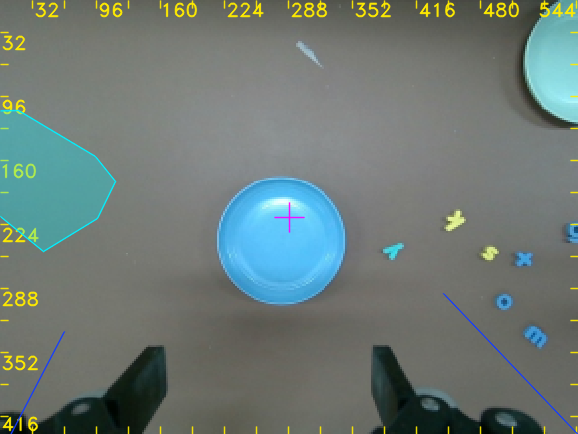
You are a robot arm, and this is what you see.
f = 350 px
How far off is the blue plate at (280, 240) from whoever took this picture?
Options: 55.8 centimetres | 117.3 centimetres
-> 55.8 centimetres
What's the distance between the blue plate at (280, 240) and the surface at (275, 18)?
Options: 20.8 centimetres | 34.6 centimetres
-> 34.6 centimetres
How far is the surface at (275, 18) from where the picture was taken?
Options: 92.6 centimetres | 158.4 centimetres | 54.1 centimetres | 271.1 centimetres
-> 54.1 centimetres
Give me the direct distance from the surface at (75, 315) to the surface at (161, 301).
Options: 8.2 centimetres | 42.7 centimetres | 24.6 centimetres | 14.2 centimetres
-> 14.2 centimetres
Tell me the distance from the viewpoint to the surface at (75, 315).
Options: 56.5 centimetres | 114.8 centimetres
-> 56.5 centimetres
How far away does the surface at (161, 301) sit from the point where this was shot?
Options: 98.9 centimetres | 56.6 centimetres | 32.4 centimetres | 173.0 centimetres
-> 56.6 centimetres
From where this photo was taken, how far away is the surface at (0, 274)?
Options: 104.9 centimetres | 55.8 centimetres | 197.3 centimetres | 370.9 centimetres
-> 55.8 centimetres
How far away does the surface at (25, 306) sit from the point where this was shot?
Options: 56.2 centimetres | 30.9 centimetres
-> 56.2 centimetres
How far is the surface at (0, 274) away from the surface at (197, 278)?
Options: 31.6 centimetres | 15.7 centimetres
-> 31.6 centimetres
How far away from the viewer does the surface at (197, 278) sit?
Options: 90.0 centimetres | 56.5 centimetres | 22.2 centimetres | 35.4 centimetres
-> 56.5 centimetres
